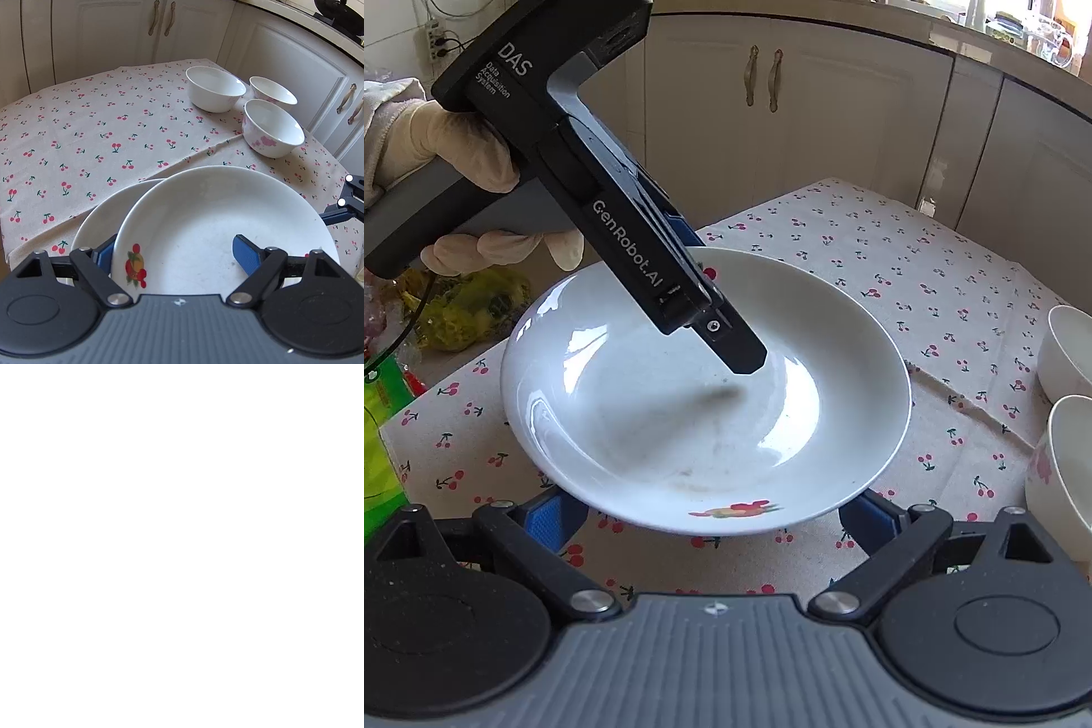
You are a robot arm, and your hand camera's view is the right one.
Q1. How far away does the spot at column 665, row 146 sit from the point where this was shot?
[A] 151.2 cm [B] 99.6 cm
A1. B

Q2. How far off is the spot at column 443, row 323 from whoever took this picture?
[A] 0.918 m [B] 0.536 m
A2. A

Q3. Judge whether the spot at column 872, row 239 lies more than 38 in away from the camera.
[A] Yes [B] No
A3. B

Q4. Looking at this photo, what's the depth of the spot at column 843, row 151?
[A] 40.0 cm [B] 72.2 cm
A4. B

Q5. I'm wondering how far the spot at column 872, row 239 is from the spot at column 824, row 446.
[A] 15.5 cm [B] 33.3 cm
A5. B

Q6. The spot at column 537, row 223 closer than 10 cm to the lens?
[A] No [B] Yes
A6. A

